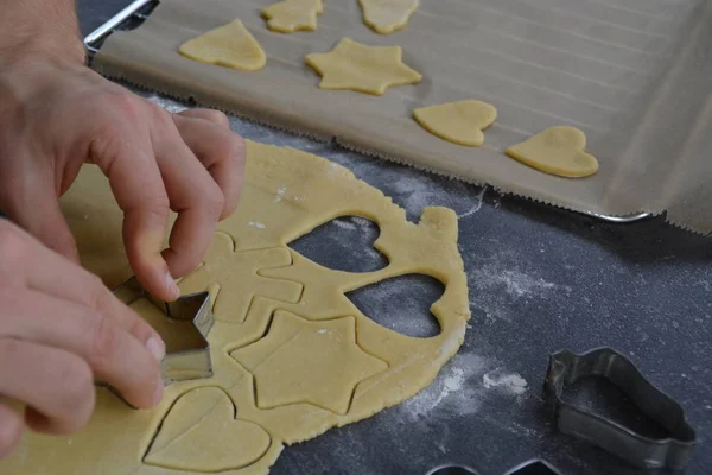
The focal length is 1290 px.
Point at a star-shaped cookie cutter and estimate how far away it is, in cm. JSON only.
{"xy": [179, 312], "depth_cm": 57.4}
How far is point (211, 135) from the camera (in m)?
0.588
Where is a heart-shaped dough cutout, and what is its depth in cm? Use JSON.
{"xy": [207, 435], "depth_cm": 52.9}
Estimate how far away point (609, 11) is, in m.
0.842
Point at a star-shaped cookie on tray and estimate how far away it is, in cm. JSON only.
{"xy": [362, 68], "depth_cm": 76.0}
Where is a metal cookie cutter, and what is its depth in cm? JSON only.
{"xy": [611, 429], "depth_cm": 53.5}
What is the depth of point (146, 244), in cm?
54.1
